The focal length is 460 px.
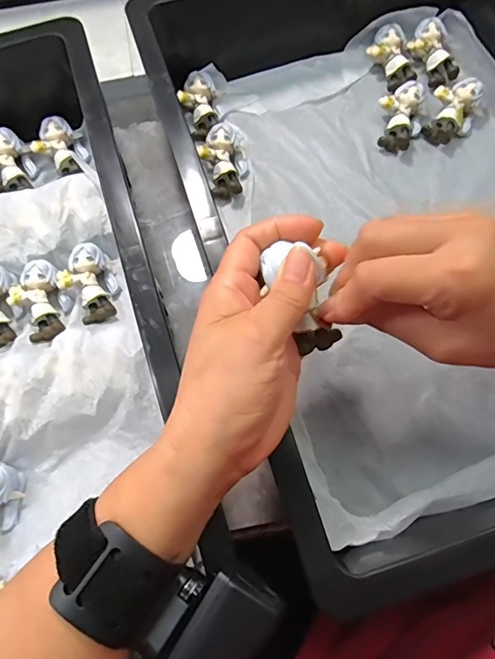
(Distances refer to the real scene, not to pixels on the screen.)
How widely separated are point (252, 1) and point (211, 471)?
0.450 metres

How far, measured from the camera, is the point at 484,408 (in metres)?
0.330

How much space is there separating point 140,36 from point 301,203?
0.576 ft

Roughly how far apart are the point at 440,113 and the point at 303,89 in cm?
12.5

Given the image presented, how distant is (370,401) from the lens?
33.5 centimetres

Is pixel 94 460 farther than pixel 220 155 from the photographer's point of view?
No

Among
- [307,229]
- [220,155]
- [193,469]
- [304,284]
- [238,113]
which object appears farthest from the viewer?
[238,113]

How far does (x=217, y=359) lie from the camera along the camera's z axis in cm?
19.4

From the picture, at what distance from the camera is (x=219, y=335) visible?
0.644 feet

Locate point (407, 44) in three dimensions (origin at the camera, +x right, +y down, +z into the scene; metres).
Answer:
(0.146, -0.260, 0.419)

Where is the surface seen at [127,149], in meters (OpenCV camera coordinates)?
(-0.110, -0.165, 0.420)

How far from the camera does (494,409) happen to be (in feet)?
1.083

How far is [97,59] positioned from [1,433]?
37.1 cm

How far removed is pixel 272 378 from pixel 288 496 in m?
0.081

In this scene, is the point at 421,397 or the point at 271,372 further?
the point at 421,397

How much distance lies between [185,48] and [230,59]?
4.7cm

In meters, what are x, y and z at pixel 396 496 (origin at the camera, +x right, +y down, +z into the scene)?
(0.101, 0.113, 0.311)

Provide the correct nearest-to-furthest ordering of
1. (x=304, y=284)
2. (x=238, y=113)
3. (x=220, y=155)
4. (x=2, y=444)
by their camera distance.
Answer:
1. (x=304, y=284)
2. (x=2, y=444)
3. (x=220, y=155)
4. (x=238, y=113)

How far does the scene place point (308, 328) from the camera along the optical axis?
0.803 feet

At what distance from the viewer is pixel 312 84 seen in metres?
0.431

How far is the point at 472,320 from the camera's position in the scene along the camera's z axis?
0.199m

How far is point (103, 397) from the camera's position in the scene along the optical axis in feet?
1.030

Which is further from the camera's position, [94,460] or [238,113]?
[238,113]
